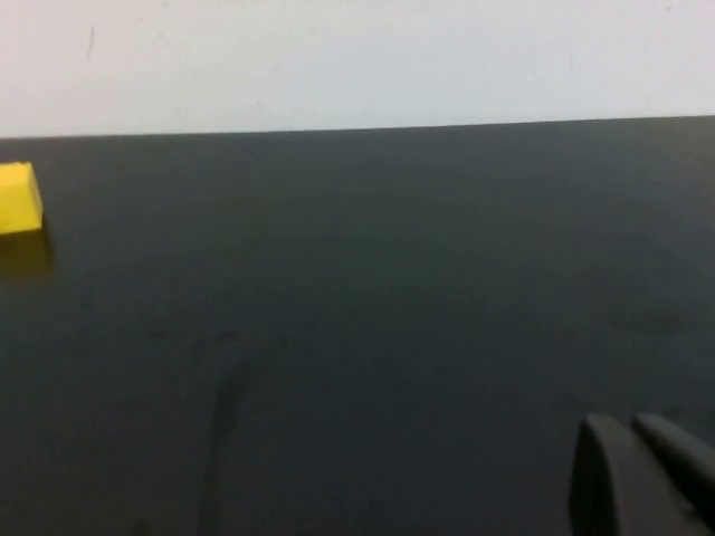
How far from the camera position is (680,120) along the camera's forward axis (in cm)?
61.8

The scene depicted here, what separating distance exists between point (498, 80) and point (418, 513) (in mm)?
421

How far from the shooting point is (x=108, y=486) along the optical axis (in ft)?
0.866

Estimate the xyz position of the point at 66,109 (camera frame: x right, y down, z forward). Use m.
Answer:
(-0.232, -0.137, 0.559)

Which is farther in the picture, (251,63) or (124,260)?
(251,63)

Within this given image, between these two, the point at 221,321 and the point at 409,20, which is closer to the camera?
the point at 221,321

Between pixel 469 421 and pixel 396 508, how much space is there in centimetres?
5.9

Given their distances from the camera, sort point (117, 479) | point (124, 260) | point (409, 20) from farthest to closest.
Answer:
point (409, 20) → point (124, 260) → point (117, 479)

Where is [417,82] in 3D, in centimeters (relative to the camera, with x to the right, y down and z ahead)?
(5.9, -16.5, 57.3)

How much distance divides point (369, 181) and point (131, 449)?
262 millimetres

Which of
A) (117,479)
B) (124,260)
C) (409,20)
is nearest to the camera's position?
(117,479)

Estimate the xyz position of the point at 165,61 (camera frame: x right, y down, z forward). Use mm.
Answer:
(-147, -173, 548)

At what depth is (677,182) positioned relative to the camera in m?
0.510

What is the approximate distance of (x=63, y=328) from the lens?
33.9 cm

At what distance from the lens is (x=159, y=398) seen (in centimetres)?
30.2

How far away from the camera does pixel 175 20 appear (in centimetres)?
53.3

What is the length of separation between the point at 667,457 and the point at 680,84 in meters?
0.590

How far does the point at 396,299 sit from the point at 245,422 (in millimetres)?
115

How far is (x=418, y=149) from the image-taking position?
52.3cm

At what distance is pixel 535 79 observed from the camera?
1.904 feet

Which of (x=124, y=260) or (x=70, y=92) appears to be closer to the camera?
(x=124, y=260)

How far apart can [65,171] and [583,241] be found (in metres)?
0.355

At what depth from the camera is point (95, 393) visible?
0.302 m
